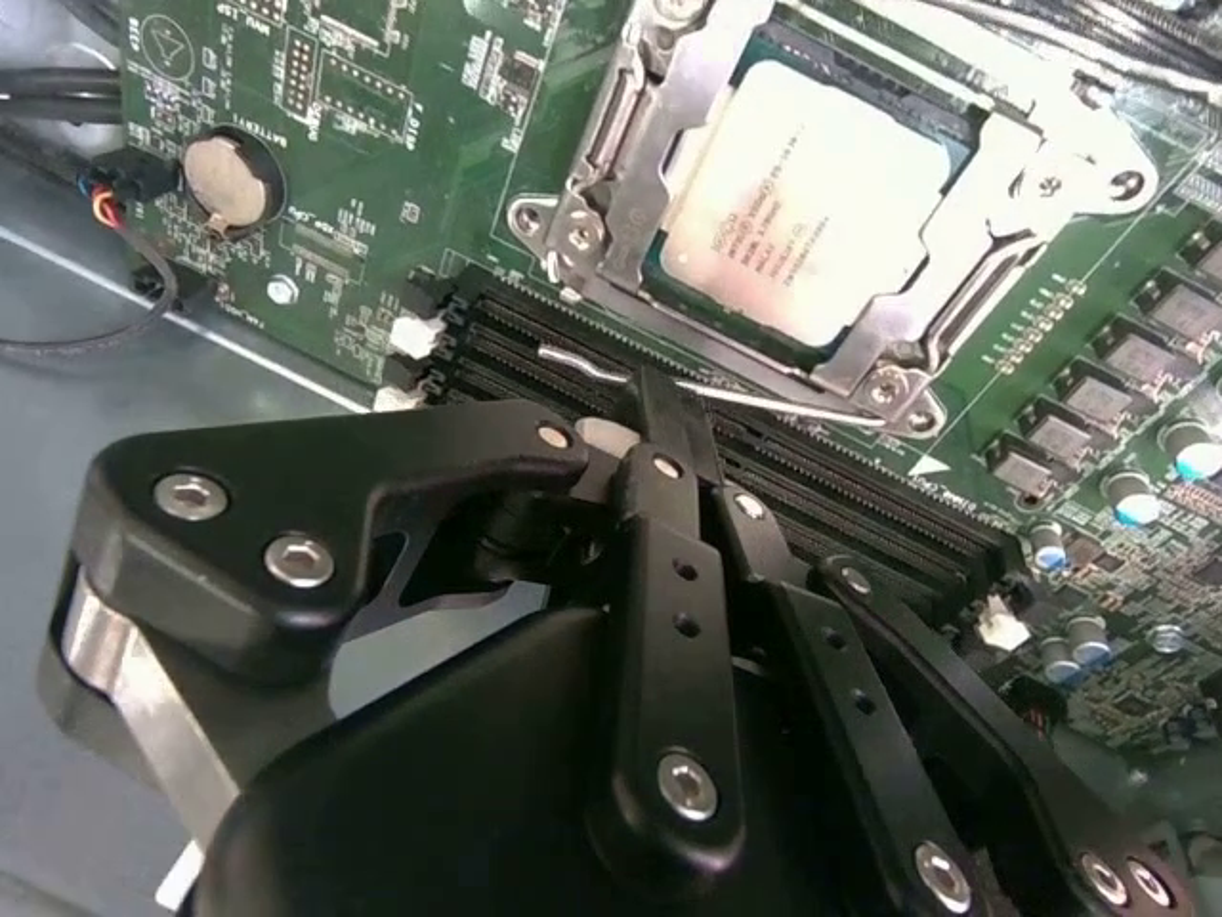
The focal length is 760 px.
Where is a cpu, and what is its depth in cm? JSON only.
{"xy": [816, 197], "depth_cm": 13.6}
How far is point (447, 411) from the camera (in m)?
0.106
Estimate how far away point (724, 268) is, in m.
0.148
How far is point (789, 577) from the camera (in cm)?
11.4
